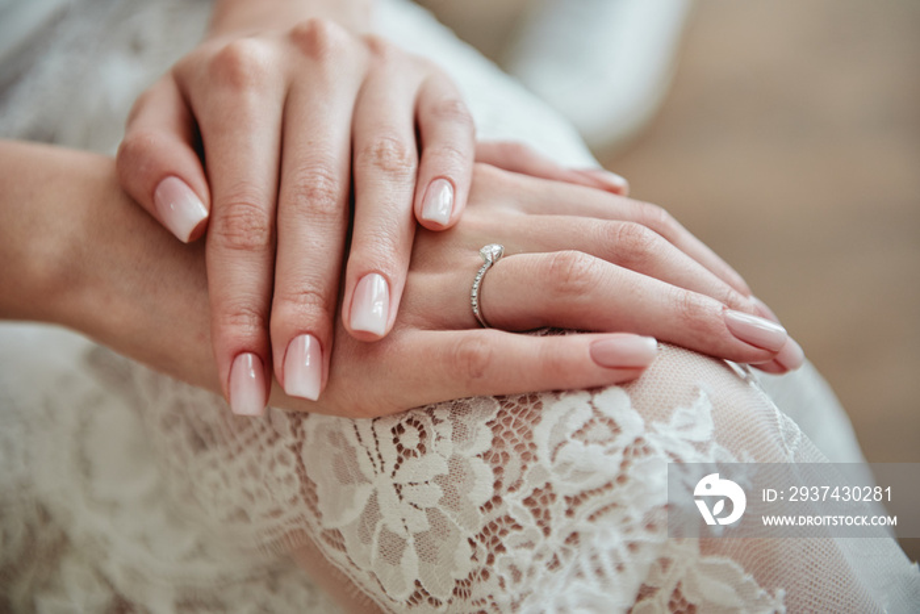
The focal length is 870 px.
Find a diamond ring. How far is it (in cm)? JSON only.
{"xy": [477, 283], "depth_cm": 19.7}
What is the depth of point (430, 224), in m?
0.21
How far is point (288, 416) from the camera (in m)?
0.20
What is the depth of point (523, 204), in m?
0.22
